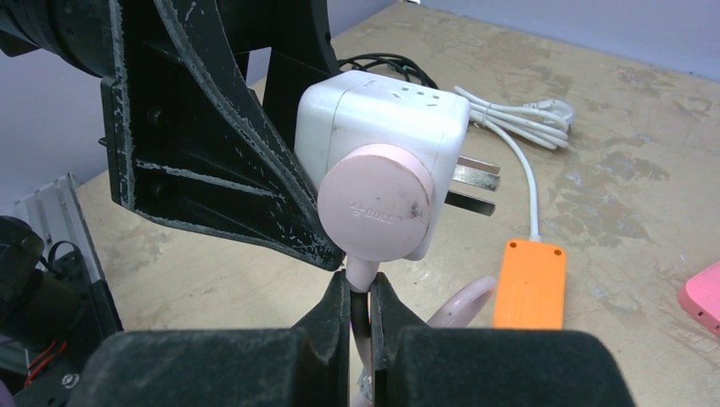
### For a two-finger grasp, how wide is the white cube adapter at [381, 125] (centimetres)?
5.2

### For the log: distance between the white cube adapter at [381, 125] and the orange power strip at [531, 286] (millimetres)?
244

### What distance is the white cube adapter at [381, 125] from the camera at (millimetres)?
112

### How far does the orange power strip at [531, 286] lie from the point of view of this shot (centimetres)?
29.9

